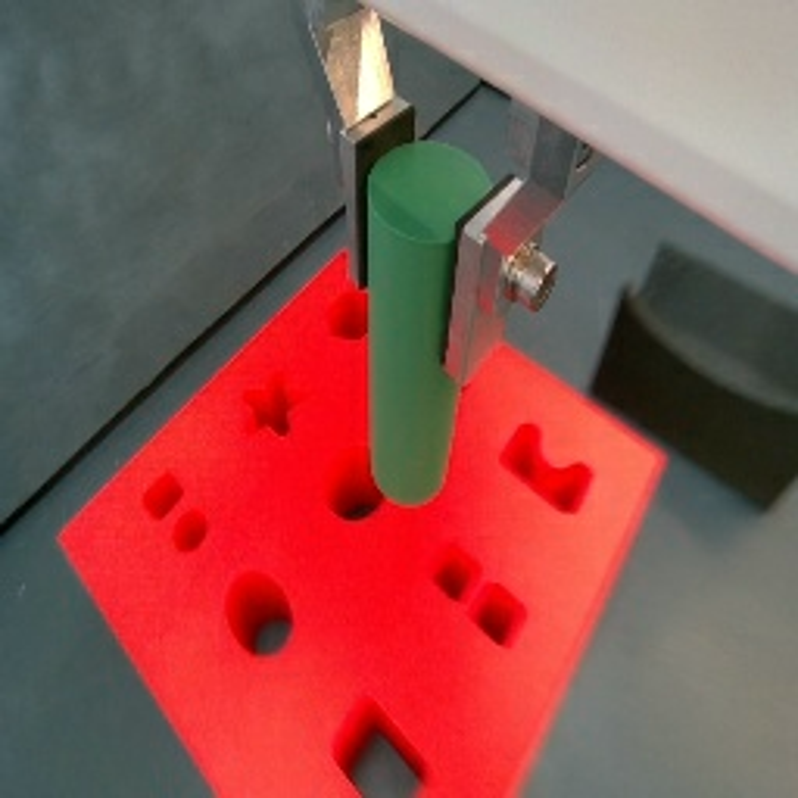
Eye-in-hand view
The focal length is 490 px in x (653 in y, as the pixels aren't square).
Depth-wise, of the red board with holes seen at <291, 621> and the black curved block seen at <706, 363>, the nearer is the red board with holes.
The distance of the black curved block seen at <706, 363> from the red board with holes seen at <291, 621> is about 308mm.
